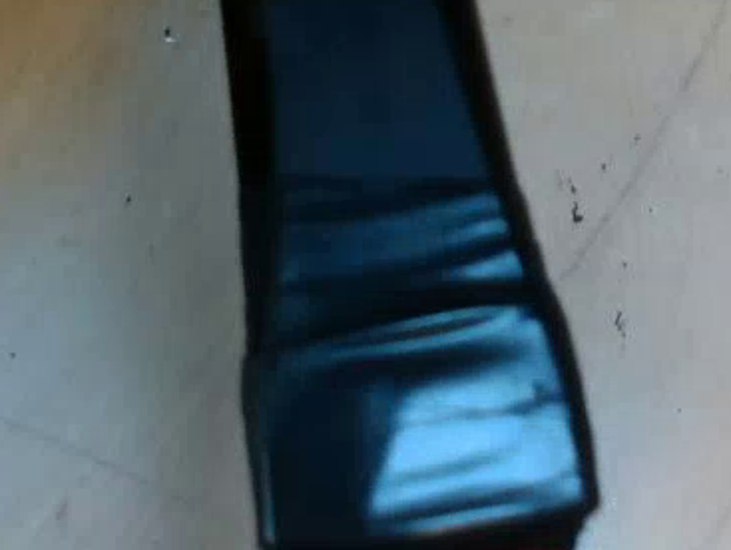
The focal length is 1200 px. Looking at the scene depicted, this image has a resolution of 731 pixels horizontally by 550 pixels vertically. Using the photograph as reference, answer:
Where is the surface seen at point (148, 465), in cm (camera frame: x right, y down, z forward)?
(-4.5, 3.9, 24.7)

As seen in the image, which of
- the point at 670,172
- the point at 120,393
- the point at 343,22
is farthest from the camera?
the point at 670,172

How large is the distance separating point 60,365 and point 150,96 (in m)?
0.06

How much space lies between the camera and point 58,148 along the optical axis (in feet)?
0.88

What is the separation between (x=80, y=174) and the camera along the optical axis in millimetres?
267

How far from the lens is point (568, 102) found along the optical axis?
0.28 meters

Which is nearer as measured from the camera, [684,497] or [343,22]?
[343,22]

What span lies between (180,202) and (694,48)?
12.6 cm

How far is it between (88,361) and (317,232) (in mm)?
162

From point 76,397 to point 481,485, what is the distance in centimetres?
17.1

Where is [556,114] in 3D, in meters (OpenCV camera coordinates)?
(0.044, -0.037, 0.281)

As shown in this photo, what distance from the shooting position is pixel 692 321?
0.27 metres

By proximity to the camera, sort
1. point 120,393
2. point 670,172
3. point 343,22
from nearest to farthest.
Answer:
point 343,22, point 120,393, point 670,172

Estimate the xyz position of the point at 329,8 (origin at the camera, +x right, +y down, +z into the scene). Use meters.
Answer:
(-0.003, -0.024, 0.110)

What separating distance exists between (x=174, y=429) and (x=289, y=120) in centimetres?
15.5

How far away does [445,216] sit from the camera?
104mm

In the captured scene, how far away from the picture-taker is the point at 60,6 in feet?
0.92

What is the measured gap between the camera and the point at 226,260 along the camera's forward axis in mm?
263

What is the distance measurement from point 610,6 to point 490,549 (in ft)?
0.72

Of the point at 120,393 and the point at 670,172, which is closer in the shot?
the point at 120,393

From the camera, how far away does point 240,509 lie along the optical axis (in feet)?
0.81

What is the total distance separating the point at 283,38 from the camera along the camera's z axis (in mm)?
109
